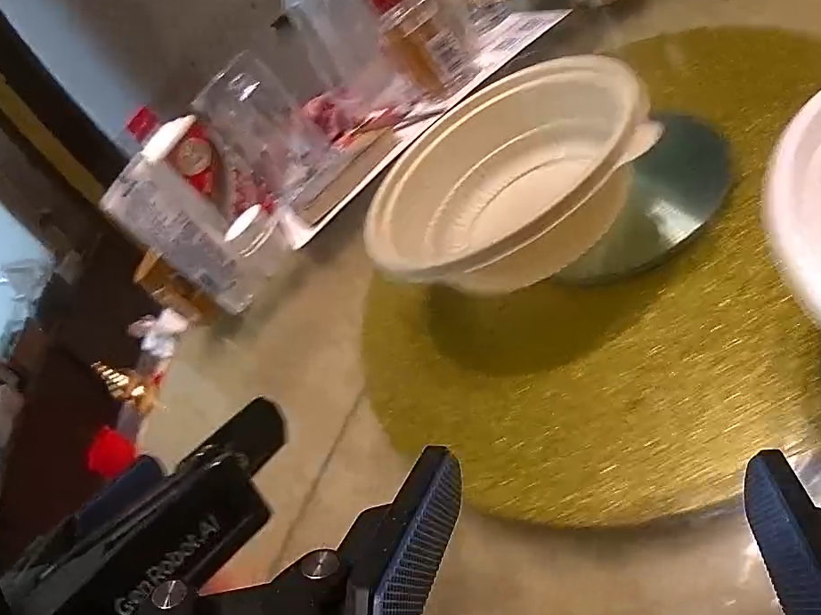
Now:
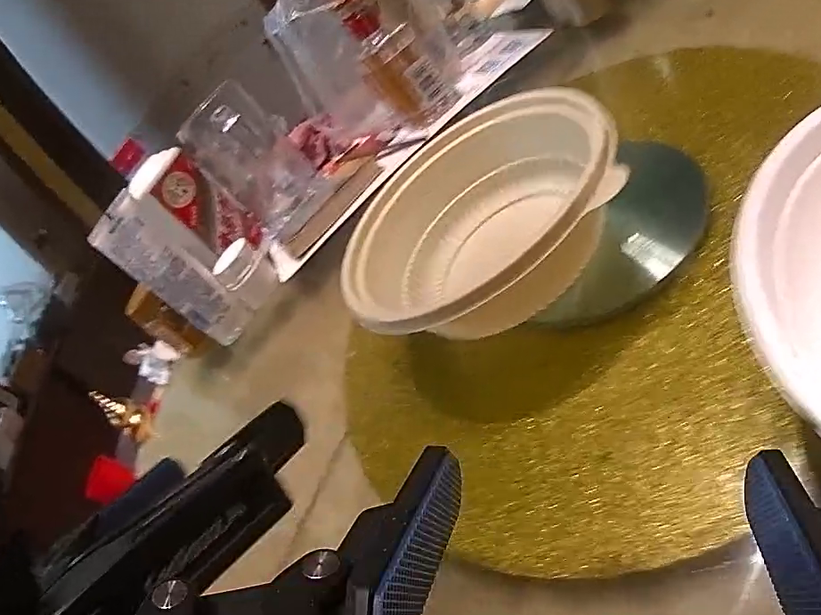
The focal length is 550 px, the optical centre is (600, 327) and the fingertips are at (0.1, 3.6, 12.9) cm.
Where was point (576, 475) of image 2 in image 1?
[604, 423]
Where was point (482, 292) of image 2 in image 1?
[508, 243]
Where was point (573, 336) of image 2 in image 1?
[597, 292]
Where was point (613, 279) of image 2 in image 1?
[638, 239]
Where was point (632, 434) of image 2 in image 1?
[661, 382]
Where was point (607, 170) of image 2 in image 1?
[638, 129]
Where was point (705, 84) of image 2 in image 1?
[726, 60]
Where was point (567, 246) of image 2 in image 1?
[594, 204]
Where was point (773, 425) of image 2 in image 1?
[800, 371]
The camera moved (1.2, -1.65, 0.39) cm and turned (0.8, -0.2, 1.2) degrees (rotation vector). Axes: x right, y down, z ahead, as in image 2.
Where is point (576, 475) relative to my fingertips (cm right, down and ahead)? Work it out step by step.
In image 1: (604, 423)
Lens distortion: too large to triangulate
Depth ≈ 20.2 cm
Right of the camera ≈ -0.9 cm
Down from the camera ≈ 5.6 cm
From the fingertips = (right, down, depth) - fingertips = (-0.9, 5.6, 20.2) - (0.1, 3.6, 12.9) = (-1.0, 2.0, 7.3) cm
Between the fingers? no
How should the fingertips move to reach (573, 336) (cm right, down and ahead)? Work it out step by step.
In image 1: (597, 292)
Lens distortion: small
Corrected for the turn = (597, 292) rotated by (-0.8, 0.2, -1.2) degrees = (598, 300)
Shift in y = 300 - 336 = -36 px
Pixels from centre = 300 - 327 = -27 px
Depth = (focal length × move down - pixels from centre × move ahead) / shift = (550 × (-1.65) - (-27) × 0.39) / (-36) = (-907.5 - (-10.53)) / (-36) = -896.97 / (-36) = 24.9 cm
Right of the camera = (x - centre x) × depth / focal length = (573 - 600) × 24.9 / 550 = -1.2 cm
Down from the camera = (y - centre y) × depth / focal length = (336 - 327) × 24.9 / 550 = 0.4 cm
From the fingertips = (right, down, depth) - fingertips = (-1.2, 0.4, 24.9) - (0.1, 3.6, 12.9) = (-1.3, -3.2, 12.0) cm
Between the fingers? no
